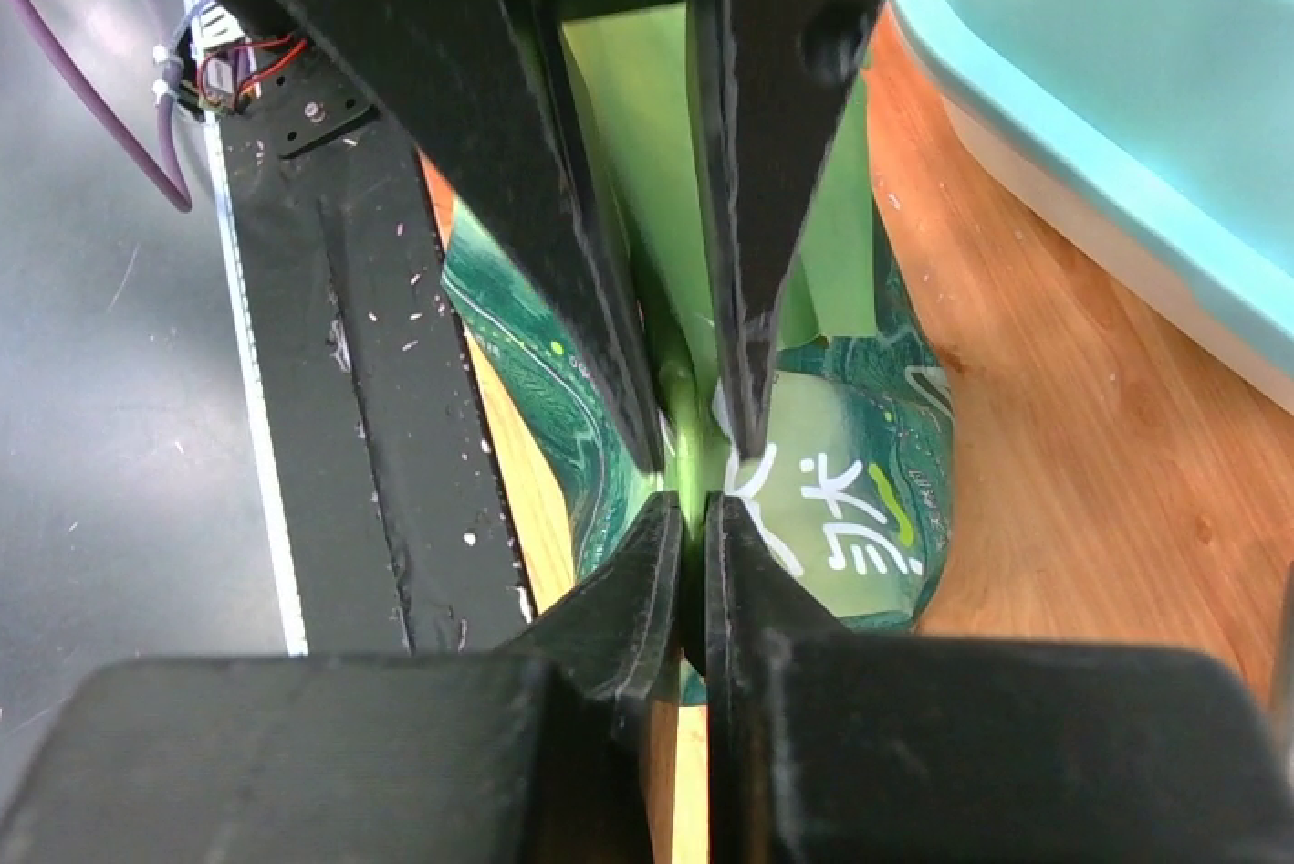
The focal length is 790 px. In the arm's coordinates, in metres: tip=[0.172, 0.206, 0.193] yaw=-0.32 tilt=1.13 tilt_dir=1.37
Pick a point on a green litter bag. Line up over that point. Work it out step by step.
Green litter bag: pixel (842, 490)
Spot straight below the gripper: (792, 566)
Gap right in the image ~ 0.032 m
Gap up in the image ~ 0.008 m
Image right, in the arm's axes = (cos(yaw), sin(yaw)) = (cos(-0.32), sin(-0.32)) = (0.949, -0.315)
Image up, in the arm's axes = (-sin(yaw), cos(yaw)) = (0.315, 0.949)
Move = gap right * image right + gap up * image up = 0.032 * (0.949, -0.315) + 0.008 * (0.315, 0.949) = (0.033, -0.002) m
New position = tip + move = (0.172, 0.206) + (0.033, -0.002) = (0.205, 0.204) m
Distance to move = sqrt(0.033**2 + (-0.002)**2) = 0.033 m
Lined up to begin with (within 0.02 m)? 0.033 >= 0.02, so no
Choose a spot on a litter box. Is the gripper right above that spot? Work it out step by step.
Litter box: pixel (1223, 125)
Spot straight below the gripper: (792, 566)
Gap right in the image ~ 0.127 m
Gap up in the image ~ 0.097 m
Image right, in the arm's axes = (cos(yaw), sin(yaw)) = (cos(-0.32), sin(-0.32)) = (0.949, -0.315)
Image up, in the arm's axes = (-sin(yaw), cos(yaw)) = (0.315, 0.949)
Move = gap right * image right + gap up * image up = 0.127 * (0.949, -0.315) + 0.097 * (0.315, 0.949) = (0.151, 0.052) m
New position = tip + move = (0.172, 0.206) + (0.151, 0.052) = (0.323, 0.258) m
Distance to move = sqrt(0.151**2 + 0.052**2) = 0.160 m
Lined up (within 0.02 m)? 0.160 >= 0.02, so no
